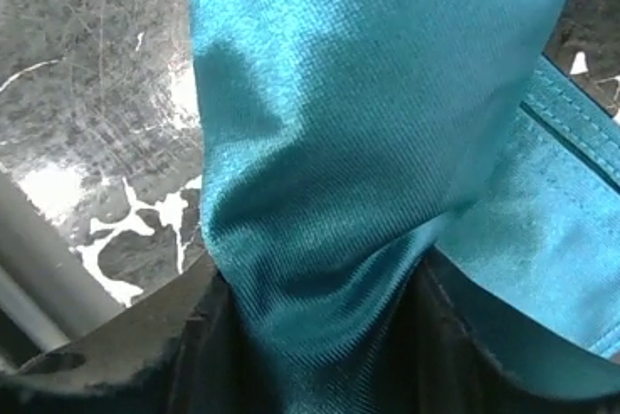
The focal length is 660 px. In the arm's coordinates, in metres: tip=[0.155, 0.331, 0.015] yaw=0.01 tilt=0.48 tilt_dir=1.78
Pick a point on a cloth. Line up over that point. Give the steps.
Cloth: pixel (362, 81)
Spot straight below the gripper: (326, 241)
Error right in the picture ≈ 0.009 m
Error up in the picture ≈ 0.048 m
Picture right, in the arm's axes = (cos(yaw), sin(yaw)) = (cos(0.01), sin(0.01)) = (1.000, 0.010)
Picture up, in the arm's axes = (-sin(yaw), cos(yaw)) = (-0.010, 1.000)
Move = error right · picture right + error up · picture up = 0.009 · (1.000, 0.010) + 0.048 · (-0.010, 1.000) = (0.009, 0.048) m
Goal = tip + move = (0.155, 0.331) + (0.009, 0.048) = (0.164, 0.379) m
Length of the move = √(0.009² + 0.048²) = 0.049 m
Lined up before moving (within 0.02 m)? 0.049 ≥ 0.02, so no
